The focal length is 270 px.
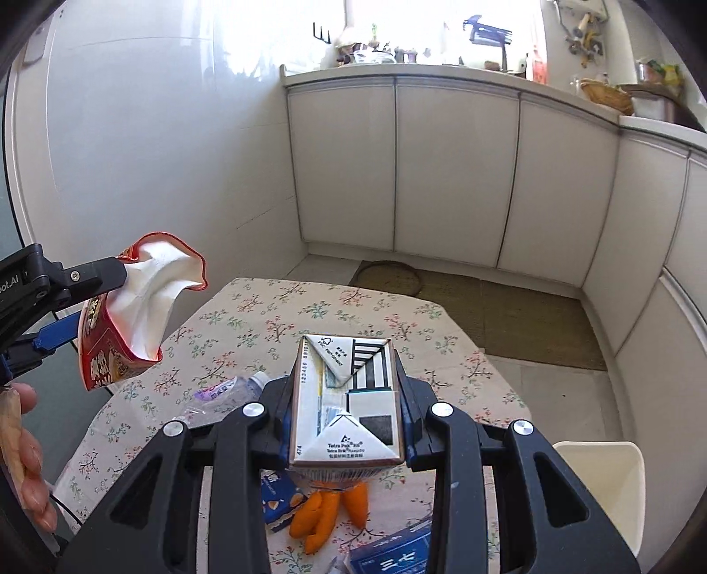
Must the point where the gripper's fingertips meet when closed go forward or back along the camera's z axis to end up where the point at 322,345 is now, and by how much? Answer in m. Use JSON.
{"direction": "back", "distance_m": 0.034}

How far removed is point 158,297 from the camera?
0.136 meters

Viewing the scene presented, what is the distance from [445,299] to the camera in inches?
36.06

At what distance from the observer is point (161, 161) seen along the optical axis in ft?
1.500

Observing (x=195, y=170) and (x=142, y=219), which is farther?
(x=195, y=170)

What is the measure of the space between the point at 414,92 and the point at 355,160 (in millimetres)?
320

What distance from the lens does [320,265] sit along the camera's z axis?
1.154 metres

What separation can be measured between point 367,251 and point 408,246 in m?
0.179

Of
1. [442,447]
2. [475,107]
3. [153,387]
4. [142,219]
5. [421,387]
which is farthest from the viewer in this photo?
[475,107]

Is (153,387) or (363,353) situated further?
(153,387)

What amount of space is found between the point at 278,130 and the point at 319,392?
988 millimetres

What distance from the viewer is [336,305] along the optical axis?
0.482 metres

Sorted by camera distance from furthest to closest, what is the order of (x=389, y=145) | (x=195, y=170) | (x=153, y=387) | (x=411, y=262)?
(x=411, y=262) → (x=389, y=145) → (x=195, y=170) → (x=153, y=387)

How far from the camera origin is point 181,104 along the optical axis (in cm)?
44.4

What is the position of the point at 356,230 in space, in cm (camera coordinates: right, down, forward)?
(3.5, -24.0, 104.5)

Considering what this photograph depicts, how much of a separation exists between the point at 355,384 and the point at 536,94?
959mm

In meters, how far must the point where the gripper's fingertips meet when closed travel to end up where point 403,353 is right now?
0.286

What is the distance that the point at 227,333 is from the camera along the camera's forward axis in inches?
17.34

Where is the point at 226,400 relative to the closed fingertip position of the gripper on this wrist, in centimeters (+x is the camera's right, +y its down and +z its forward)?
(-14.6, 9.3, 15.6)

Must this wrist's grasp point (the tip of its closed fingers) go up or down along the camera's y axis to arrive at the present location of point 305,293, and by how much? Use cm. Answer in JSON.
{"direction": "up", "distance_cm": 3.4}

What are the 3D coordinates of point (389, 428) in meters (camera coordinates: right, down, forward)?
(0.012, 0.041, 0.073)

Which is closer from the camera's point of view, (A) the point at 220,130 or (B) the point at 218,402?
(B) the point at 218,402

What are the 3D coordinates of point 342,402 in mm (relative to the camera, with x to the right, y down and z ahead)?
(-2, 35, 81)

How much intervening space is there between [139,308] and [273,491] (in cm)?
22.6

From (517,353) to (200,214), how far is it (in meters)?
0.977

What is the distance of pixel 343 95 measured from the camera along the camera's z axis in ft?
2.445

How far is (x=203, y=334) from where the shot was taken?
0.442 m
